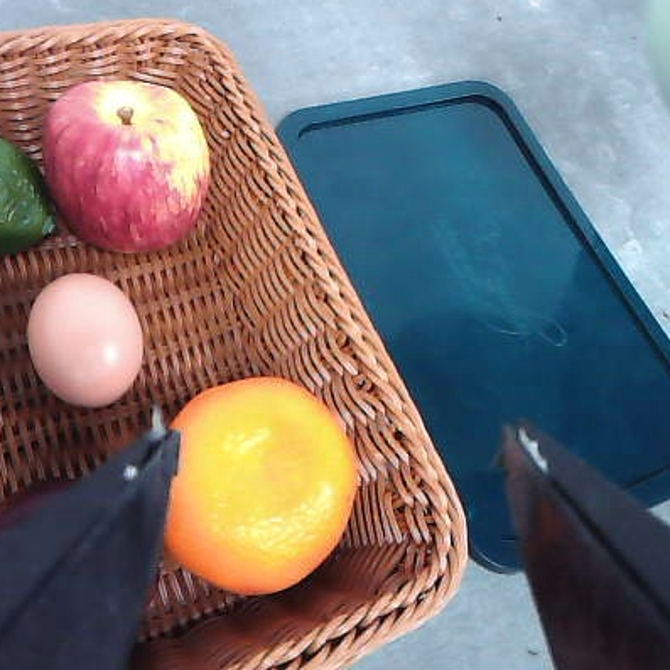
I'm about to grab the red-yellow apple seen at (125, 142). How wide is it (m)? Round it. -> Around 0.07 m
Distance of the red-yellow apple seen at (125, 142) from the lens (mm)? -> Around 316 mm
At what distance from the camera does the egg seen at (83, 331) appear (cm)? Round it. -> Around 30 cm
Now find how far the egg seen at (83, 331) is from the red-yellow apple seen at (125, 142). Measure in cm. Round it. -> Around 8 cm
